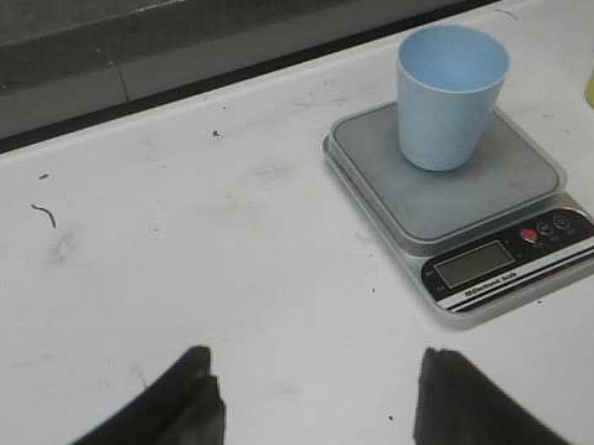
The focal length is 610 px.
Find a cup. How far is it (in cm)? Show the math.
Location: (453, 67)
Opposite edges: (452, 25), (452, 169)
Size in the image = 169 − 25 = 144 px
Actual size ≈ 10.0 cm
Distance = focal length × actual size ÷ size in the image = 610 × 10.0 ÷ 144 = 42.4 cm
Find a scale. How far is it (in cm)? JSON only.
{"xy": [489, 234], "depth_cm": 43.9}
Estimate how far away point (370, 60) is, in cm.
61.1
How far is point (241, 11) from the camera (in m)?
0.532
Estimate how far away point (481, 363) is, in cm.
40.0
